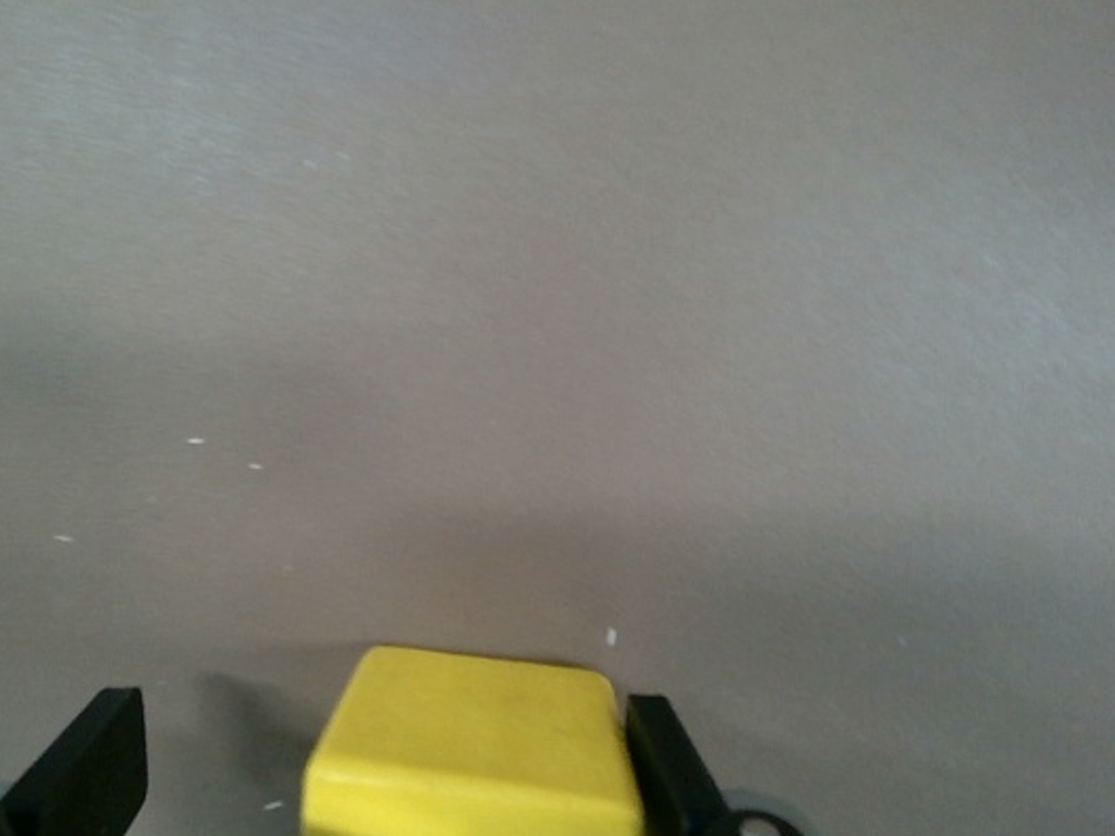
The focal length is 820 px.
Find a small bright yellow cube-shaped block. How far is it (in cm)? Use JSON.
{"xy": [471, 792], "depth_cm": 11.6}
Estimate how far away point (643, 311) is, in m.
0.15
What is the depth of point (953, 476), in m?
0.15
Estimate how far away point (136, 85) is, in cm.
15.7
